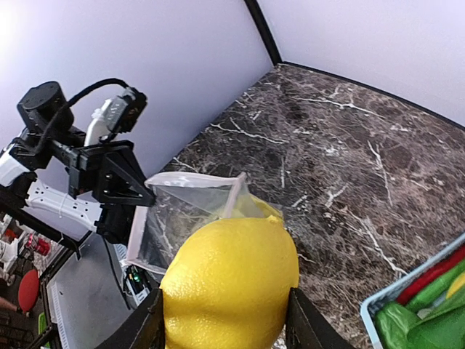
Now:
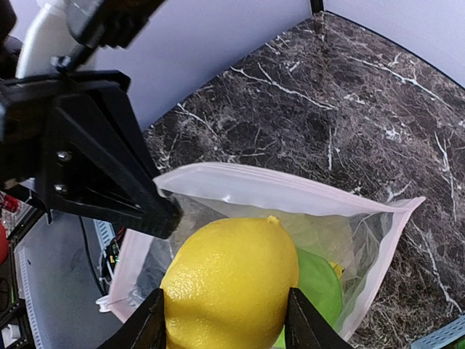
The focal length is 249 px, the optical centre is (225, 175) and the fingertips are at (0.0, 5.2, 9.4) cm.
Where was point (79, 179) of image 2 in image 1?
[115, 188]
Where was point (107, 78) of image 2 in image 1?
[123, 144]
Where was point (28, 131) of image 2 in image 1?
[94, 166]
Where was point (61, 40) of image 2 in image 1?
[102, 130]
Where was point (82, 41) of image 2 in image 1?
[112, 131]
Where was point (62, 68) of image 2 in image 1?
[103, 141]
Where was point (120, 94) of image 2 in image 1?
[129, 151]
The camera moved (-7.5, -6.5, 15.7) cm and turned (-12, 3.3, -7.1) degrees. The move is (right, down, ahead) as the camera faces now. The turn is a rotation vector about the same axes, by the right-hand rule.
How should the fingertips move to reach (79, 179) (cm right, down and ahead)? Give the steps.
In image 1: (115, 188)
Lens distortion: noticeable, but triangulation still works here
With the camera's turn undone = (115, 188) rotated by (12, -3.3, 7.1) degrees = (98, 120)
Parallax in y = 120 - 179 = -59 px
Pixels from centre = 120 - 175 = -55 px
Depth = (focal length · move down - pixels from centre · move ahead) / parallax = (249 · (-6.5) - (-55) · 15.7) / (-59) = (-1618.5 - (-863.5)) / (-59) = -755 / (-59) = 12.8 cm
Right of the camera ≈ -8.5 cm
Down from the camera ≈ 0.2 cm
Offset = (right, down, depth) - fingertips = (-8.5, 0.2, 12.8) - (0.0, 5.2, 9.4) = (-8.5, -5.0, 3.4) cm
Between the fingers? no
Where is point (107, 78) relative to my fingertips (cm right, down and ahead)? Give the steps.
In image 1: (123, 144)
Lens distortion: too large to triangulate
Depth ≈ 13.7 cm
Right of the camera ≈ -7.4 cm
Down from the camera ≈ -6.1 cm
Offset = (right, down, depth) - fingertips = (-7.4, -6.1, 13.7) - (0.0, 5.2, 9.4) = (-7.4, -11.3, 4.3) cm
Between the fingers? no
